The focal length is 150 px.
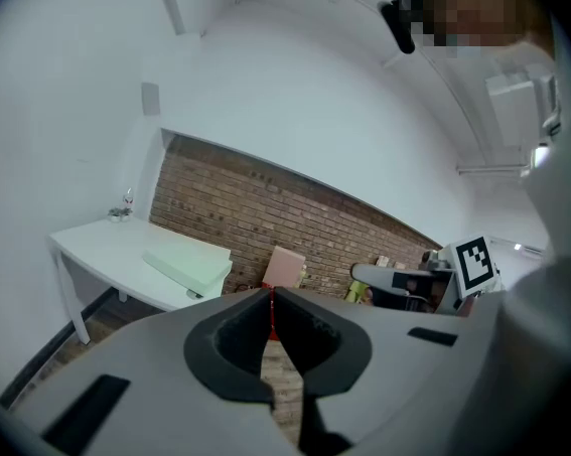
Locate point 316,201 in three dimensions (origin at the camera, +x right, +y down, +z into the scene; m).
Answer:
(0.277, -0.229, 1.321)

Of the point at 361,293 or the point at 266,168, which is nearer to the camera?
the point at 266,168

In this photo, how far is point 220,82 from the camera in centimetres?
76.3

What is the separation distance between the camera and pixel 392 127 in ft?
4.000

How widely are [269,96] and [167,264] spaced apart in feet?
4.070

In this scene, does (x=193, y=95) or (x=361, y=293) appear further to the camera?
(x=361, y=293)

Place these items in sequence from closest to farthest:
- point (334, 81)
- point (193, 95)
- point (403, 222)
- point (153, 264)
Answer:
1. point (153, 264)
2. point (193, 95)
3. point (334, 81)
4. point (403, 222)

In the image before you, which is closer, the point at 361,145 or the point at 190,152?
the point at 190,152

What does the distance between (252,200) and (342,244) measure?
0.971m

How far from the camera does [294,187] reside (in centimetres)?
124.0

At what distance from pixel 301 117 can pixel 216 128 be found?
638 millimetres

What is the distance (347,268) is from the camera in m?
1.574

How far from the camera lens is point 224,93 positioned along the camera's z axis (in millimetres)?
796

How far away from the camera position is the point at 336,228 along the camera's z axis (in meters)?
1.432

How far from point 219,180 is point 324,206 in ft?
3.040

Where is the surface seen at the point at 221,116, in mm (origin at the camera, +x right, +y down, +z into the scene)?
(-435, -772, 836)

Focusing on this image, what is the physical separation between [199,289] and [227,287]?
0.860 m

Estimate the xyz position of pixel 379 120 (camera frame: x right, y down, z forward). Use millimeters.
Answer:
(936, -1020, 1164)

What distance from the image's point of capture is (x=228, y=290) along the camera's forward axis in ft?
4.162

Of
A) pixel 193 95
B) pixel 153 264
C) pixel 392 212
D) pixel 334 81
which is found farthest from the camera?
pixel 392 212

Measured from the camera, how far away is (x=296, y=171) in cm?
108.2

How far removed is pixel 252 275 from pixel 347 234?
99.4 cm

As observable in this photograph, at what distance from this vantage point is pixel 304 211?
4.291 ft
